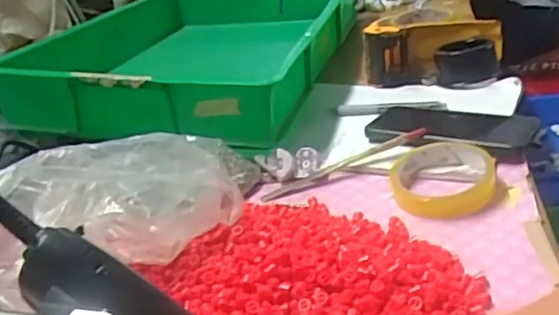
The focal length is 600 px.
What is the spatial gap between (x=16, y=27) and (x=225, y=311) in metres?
1.732

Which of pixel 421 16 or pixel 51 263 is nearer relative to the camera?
pixel 51 263

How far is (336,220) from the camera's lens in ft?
1.717

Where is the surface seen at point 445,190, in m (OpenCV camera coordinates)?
(0.154, 0.031, 0.559)

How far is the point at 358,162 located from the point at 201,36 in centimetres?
72.0

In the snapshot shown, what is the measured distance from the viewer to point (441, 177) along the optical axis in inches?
22.38

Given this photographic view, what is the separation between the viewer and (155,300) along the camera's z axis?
30.0cm

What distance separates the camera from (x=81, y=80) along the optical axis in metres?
0.714

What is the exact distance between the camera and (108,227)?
479mm

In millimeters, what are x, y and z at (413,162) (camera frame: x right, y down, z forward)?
(130, 5, 581)

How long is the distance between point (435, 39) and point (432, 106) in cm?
17.3

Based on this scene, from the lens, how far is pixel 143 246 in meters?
0.469

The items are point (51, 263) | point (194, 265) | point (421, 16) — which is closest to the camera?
point (51, 263)

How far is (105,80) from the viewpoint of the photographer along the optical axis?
695mm

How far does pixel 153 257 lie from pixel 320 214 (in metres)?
0.162

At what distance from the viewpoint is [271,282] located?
0.431 m

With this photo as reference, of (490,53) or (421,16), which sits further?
(421,16)

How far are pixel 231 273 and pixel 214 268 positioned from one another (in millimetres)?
19

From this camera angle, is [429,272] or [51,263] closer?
[51,263]

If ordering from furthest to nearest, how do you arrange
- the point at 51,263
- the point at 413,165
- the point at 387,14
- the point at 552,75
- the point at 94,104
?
the point at 552,75, the point at 387,14, the point at 94,104, the point at 413,165, the point at 51,263

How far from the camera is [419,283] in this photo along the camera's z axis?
1.381 ft

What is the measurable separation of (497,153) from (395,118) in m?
0.147

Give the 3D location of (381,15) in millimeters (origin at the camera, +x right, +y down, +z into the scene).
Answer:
(201, -280, 1196)
